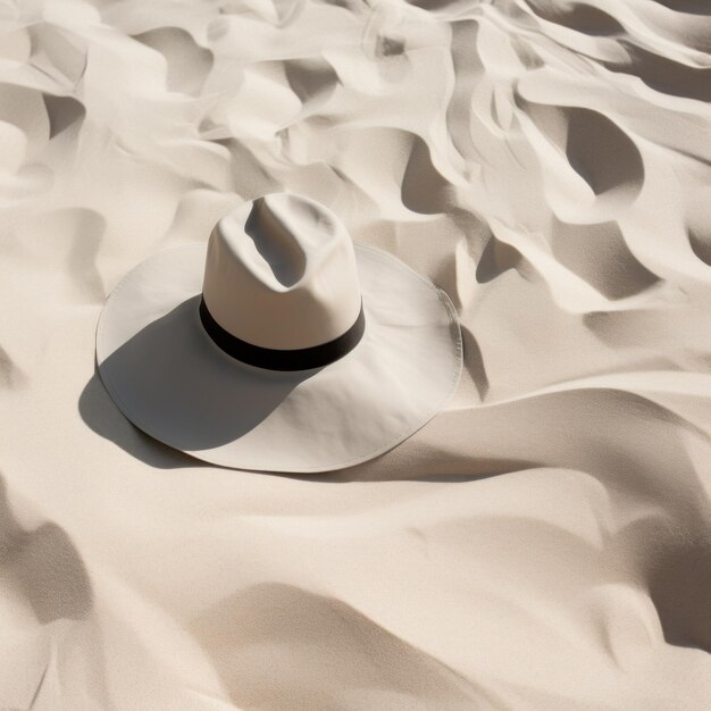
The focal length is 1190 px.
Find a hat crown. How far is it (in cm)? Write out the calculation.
Position in the image: (282, 274)
Edge pixels: (217, 223), (350, 326)
Size in the image = sqrt((350 - 217)**2 + (326 - 223)**2) = 168 px
True size ~ 18.2 cm
Distance from the camera = focal length * true size / size in the image = 1190 * 18.2 / 168 = 128.9 cm
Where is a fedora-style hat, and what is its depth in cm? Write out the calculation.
Position in the image: (277, 343)
Edge pixels: (97, 336), (458, 350)
Size in the image = sqrt((458 - 97)**2 + (350 - 336)**2) = 361 px
True size ~ 39.6 cm
Distance from the camera = focal length * true size / size in the image = 1190 * 39.6 / 361 = 130.5 cm
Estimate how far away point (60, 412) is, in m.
1.287
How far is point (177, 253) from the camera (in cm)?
147.2
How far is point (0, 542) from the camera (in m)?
1.159
